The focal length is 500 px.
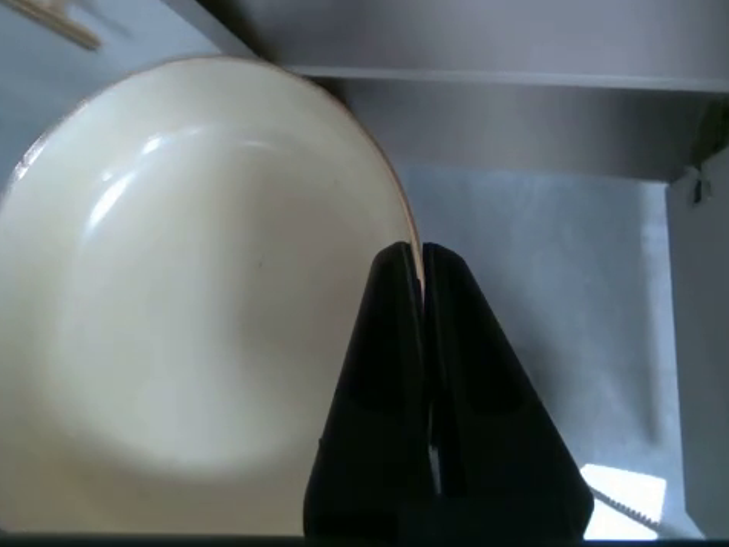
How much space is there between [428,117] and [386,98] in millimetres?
66

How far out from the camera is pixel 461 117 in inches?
27.47

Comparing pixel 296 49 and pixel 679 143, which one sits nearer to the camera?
pixel 296 49

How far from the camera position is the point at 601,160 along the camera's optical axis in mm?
637

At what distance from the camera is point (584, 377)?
0.758 meters

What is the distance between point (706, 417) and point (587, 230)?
0.319 metres

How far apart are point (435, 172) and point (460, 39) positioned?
45.3 centimetres

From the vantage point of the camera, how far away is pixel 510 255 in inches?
31.09

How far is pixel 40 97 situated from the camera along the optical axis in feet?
1.833

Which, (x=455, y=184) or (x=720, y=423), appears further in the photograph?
(x=455, y=184)

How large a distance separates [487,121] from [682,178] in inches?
9.91

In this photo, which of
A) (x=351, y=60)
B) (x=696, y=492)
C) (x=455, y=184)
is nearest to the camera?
(x=351, y=60)

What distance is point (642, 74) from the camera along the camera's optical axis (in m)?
0.345

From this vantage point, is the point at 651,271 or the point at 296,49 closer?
the point at 296,49

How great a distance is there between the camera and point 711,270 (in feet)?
1.623

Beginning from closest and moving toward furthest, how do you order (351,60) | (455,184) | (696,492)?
(351,60) < (696,492) < (455,184)

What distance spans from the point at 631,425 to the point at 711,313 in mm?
306

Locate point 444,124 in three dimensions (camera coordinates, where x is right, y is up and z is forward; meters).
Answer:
(0.114, 0.210, 0.706)

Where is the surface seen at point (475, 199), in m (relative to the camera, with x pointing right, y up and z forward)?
(0.179, 0.119, 0.807)

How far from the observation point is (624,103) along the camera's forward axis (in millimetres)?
629

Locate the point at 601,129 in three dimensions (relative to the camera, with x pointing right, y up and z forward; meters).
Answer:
(0.306, 0.187, 0.638)

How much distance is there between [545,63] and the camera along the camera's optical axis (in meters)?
0.362

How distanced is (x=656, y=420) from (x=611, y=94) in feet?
1.554
